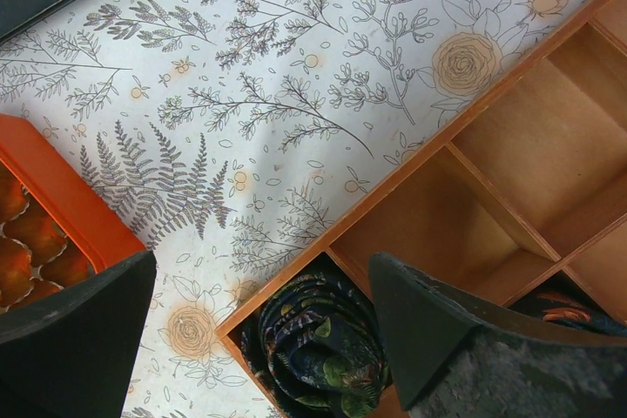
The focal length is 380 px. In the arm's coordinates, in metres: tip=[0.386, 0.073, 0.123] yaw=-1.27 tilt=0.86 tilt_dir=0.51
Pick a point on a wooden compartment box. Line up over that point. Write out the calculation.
Wooden compartment box: pixel (499, 211)
Going straight down, the gripper lands at: (303, 233)
Gap right in the image ≈ 0.115 m
Gap up in the image ≈ 0.017 m
Image right, in the arm's axes = (cos(yaw), sin(yaw)) = (cos(-1.27), sin(-1.27)) = (0.296, -0.955)
Image up, in the arm's axes = (-sin(yaw), cos(yaw)) = (0.955, 0.296)
Move = gap right × image right + gap up × image up = 0.115 × (0.296, -0.955) + 0.017 × (0.955, 0.296) = (0.050, -0.105) m
Goal = tip + move = (0.386, 0.073) + (0.050, -0.105) = (0.436, -0.032) m
Distance to move = √(0.050² + (-0.105)²) = 0.116 m
Lined up before the move (within 0.02 m)? 0.116 ≥ 0.02, so no
